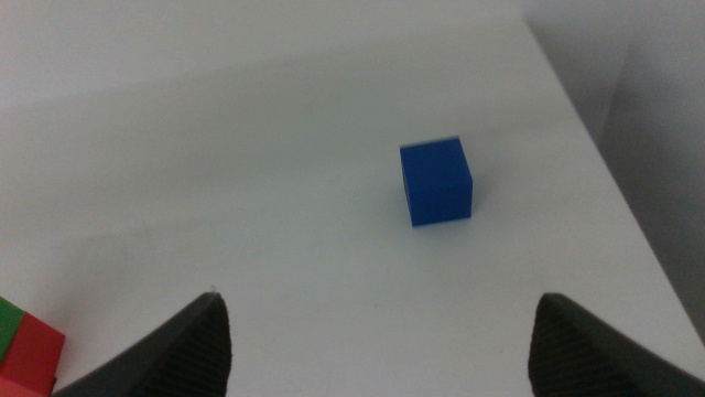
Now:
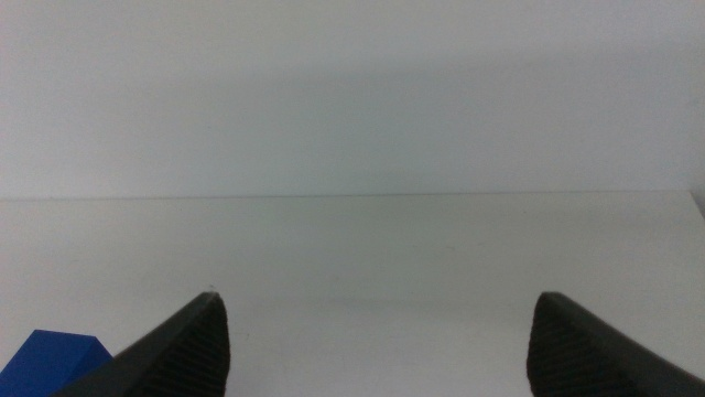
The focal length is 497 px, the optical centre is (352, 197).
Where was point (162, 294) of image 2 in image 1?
[14, 200]
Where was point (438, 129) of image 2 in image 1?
out of view
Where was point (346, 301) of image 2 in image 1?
[216, 165]
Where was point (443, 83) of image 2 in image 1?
out of view
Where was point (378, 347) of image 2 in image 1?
[253, 200]
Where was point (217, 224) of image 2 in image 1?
[63, 117]
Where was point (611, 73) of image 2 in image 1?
out of view
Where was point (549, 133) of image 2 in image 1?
out of view
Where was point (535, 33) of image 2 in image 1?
out of view
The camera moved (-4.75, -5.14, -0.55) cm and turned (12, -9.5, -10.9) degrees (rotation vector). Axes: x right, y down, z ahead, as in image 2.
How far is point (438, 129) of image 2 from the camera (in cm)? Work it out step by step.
Match in image 1: out of view, so can't triangulate
Depth by eye ≈ 57.3 cm
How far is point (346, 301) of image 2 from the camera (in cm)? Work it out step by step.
Match in image 1: (216, 165)
Lens distortion: small
Without the rotation = (216, 165) rotated by (-12, 9.5, 10.9) degrees = (299, 252)
Parallax in y = 252 - 301 = -49 px
Pixels from centre = 252 - 197 = 55 px
Depth = (focal length * move down - pixels from centre * move ahead) / parallax = (497 * (-5.14) - 55 * (-0.55)) / (-49) = (-2554.58 - (-30.25)) / (-49) = -2524.33 / (-49) = 51.5 cm
